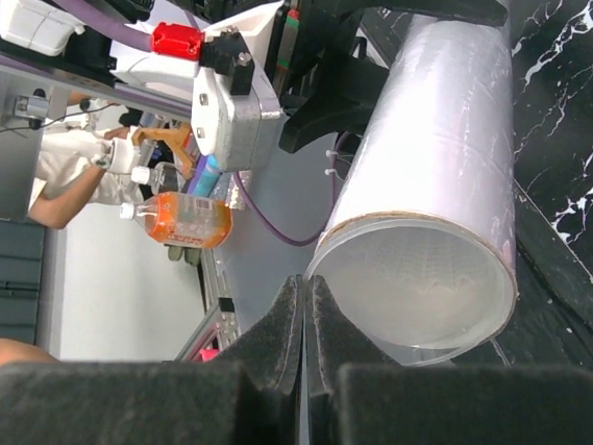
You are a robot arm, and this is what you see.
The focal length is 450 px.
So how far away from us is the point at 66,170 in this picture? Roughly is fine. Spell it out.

One hundred forty-five centimetres

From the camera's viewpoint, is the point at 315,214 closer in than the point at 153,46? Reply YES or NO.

NO

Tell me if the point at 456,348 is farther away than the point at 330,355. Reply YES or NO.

YES

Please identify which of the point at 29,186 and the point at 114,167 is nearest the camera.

The point at 29,186

